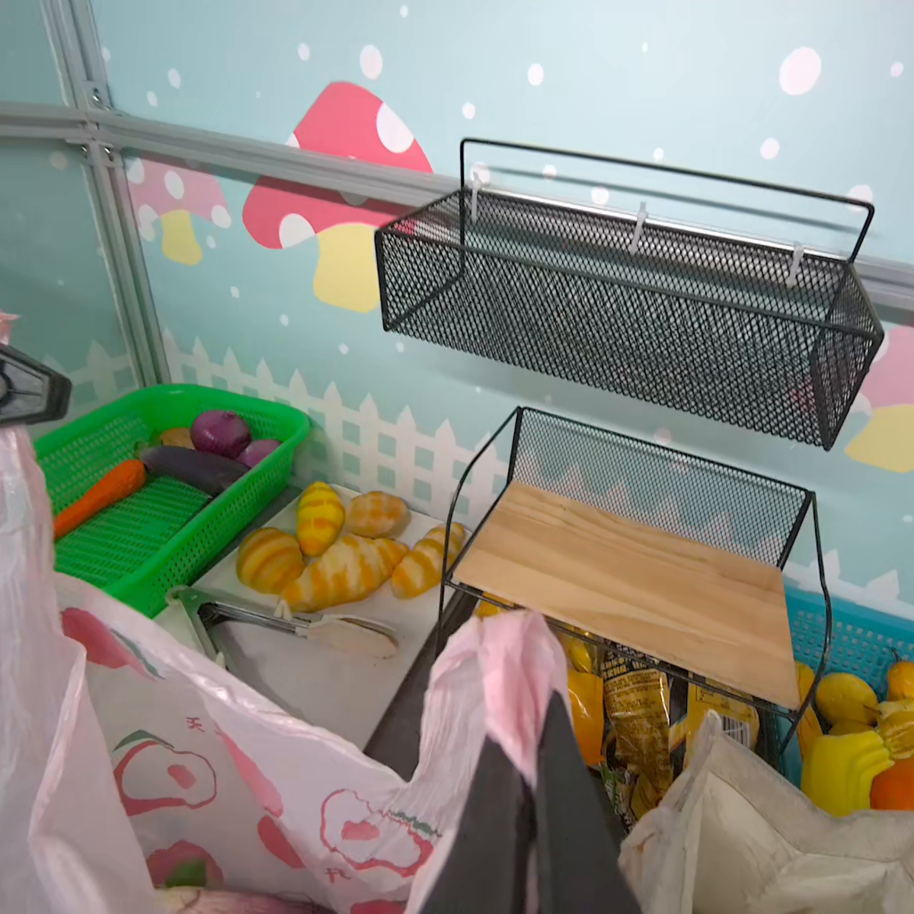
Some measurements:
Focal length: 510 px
how much to move the arm left or right and up or down so it lines up with the cream canvas tote at (762, 831)
Answer in inches. Roughly is fine. It needs 5 inches to the right and 7 inches down.
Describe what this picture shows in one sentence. A gripper holds the edge of a pink and white plastic bag in front of a play-shop style display with bread rolls, vegetables, packets and fruit, against a wall decorated with mushrooms and a picket fence.
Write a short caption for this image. A gripper pinches a plastic bag beside a display of groceries.
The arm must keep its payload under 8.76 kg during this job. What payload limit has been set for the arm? The payload must stay under 8.76 kg.
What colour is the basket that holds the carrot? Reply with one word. Green
